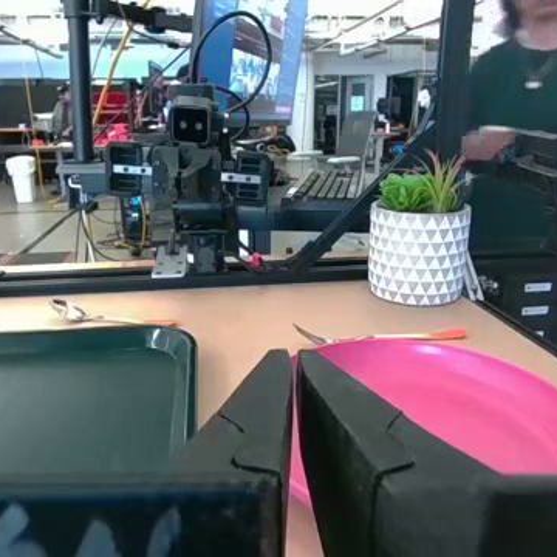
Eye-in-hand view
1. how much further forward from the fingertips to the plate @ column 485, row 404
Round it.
Approximately 11in.
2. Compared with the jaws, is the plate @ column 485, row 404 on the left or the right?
Right.
